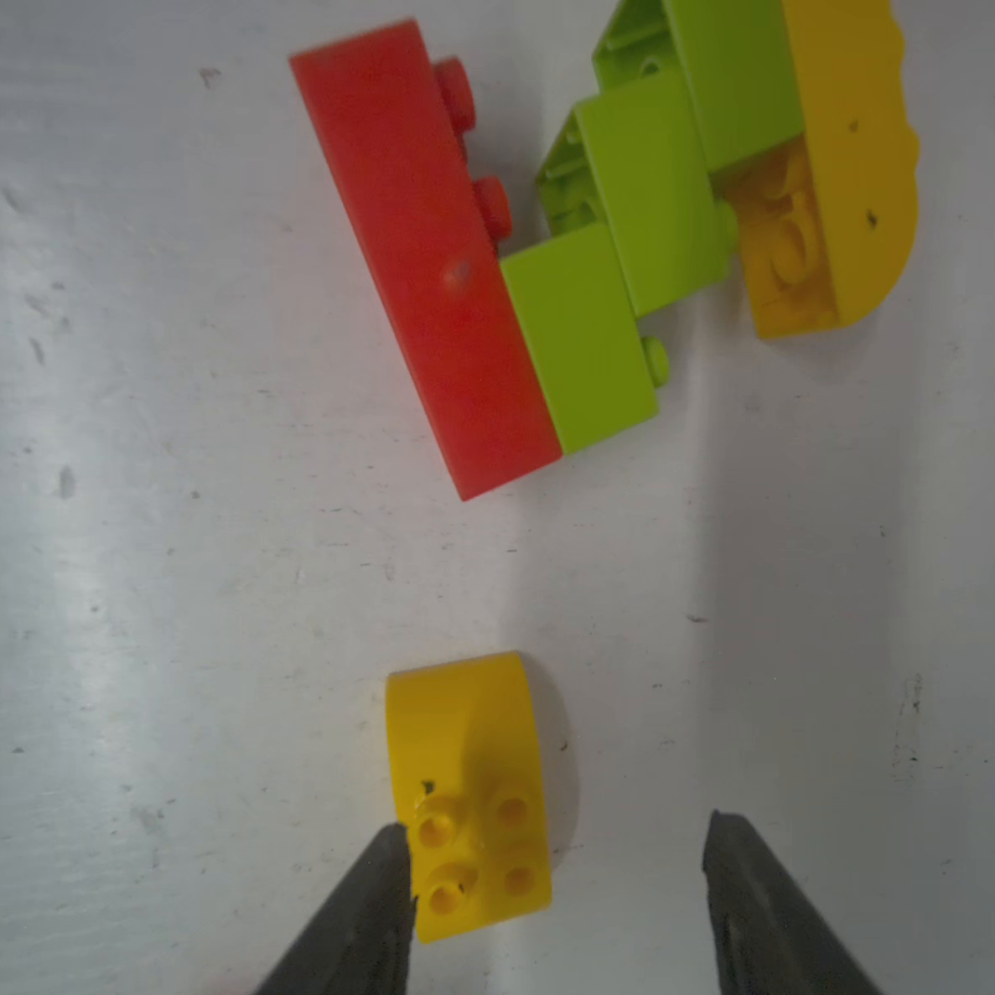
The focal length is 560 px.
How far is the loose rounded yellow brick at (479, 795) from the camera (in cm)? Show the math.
Real span ≈ 3.3 cm
Endpoints: (395, 810), (543, 785)
Apparent span = √((543 − 395)² + (810 − 785)²) = 150 px
Distance from the camera = focal length × real span / apparent span = 560 × 3.3 / 150 = 12.3 cm
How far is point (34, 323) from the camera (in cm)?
10.7
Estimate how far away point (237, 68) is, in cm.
10.6
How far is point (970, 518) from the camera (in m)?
0.170
